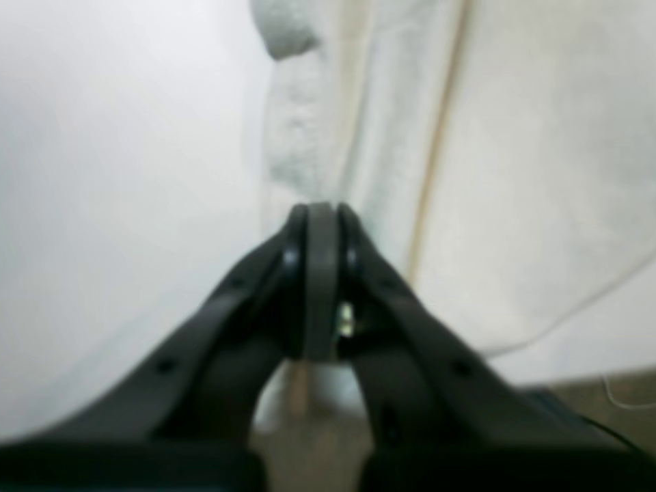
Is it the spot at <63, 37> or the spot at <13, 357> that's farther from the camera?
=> spot at <13, 357>
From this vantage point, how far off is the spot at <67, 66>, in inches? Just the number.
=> 4.0
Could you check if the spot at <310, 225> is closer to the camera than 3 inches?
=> No.
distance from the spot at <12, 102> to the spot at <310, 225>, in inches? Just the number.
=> 3.6
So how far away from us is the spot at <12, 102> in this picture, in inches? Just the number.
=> 4.0
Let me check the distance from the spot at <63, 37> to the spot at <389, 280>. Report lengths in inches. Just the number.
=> 4.3
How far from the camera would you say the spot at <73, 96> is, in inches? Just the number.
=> 4.1
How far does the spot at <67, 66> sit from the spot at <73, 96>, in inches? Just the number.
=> 0.3
